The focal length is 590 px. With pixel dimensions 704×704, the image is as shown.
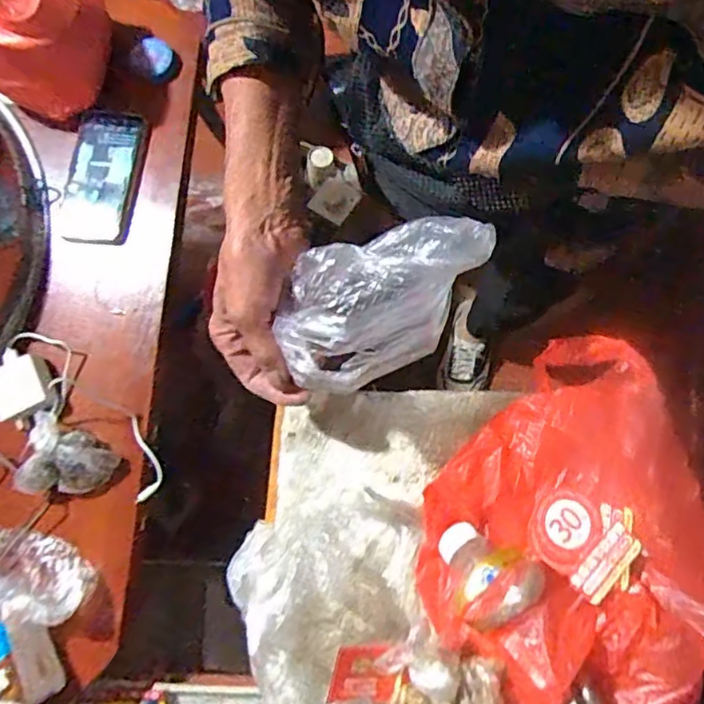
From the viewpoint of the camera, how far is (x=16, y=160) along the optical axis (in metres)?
0.765

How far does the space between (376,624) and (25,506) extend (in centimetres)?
44.9

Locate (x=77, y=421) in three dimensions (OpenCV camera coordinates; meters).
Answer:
(-0.293, 0.071, 0.693)

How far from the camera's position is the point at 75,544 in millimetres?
693

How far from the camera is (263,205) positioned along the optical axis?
394 mm

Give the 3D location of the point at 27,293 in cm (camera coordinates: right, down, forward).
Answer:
(-37.9, -7.3, 74.5)

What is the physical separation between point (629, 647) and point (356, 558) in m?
0.196

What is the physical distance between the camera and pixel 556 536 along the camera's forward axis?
16.75 inches

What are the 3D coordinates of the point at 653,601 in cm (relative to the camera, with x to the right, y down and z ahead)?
(20.6, 16.9, 40.6)

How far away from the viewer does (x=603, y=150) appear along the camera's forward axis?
230mm

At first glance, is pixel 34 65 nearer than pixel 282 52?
No

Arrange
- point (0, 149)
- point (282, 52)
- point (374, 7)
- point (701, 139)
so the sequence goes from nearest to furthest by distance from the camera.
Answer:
point (701, 139) < point (374, 7) < point (282, 52) < point (0, 149)

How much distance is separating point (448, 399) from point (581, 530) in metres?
0.133

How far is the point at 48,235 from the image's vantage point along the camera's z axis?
30.22 inches

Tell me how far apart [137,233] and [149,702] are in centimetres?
52.0

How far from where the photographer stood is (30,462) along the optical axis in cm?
66.4

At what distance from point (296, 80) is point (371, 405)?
252 mm

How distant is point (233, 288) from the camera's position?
391mm

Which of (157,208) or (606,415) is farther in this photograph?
(157,208)

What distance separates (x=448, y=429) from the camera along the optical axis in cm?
46.5

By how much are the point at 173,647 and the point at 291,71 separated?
41.17 inches

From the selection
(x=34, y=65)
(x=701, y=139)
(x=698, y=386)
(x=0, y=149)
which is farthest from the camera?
(x=0, y=149)
